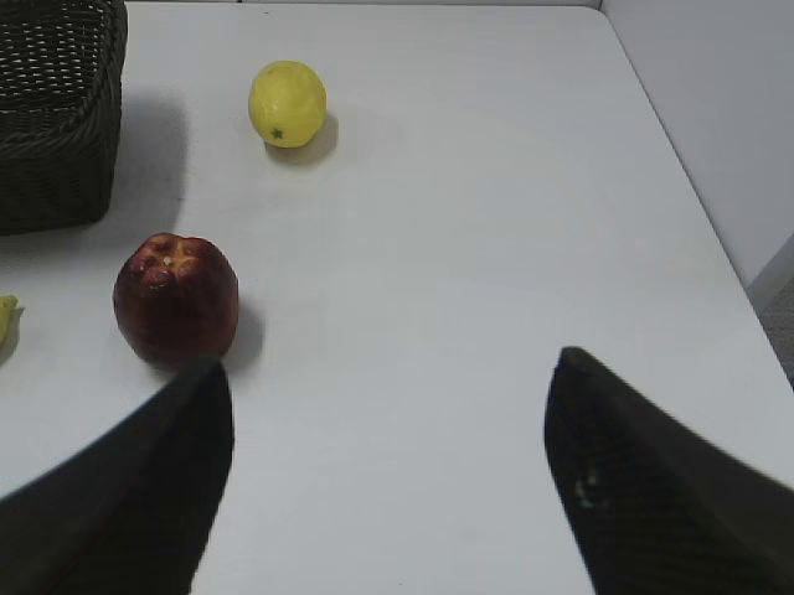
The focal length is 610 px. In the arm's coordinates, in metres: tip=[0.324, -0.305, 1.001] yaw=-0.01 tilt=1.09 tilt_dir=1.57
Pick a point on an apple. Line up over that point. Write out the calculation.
Apple: pixel (176, 299)
Going straight down, the gripper lands: below the picture
Error right in the picture ≈ -0.113 m
Error up in the picture ≈ 0.137 m
Picture right, in the arm's axes = (cos(yaw), sin(yaw)) = (cos(-0.01), sin(-0.01)) = (1.000, -0.010)
Picture up, in the arm's axes = (-sin(yaw), cos(yaw)) = (0.010, 1.000)
Move = error right × picture right + error up × picture up = -0.113 × (1.000, -0.010) + 0.137 × (0.010, 1.000) = (-0.112, 0.138) m
Target = tip + move = (0.324, -0.305) + (-0.112, 0.138) = (0.212, -0.167) m
Distance to move = √((-0.112)² + 0.138²) = 0.178 m
Lined up before the move (within 0.02 m)? 0.178 ≥ 0.02, so no
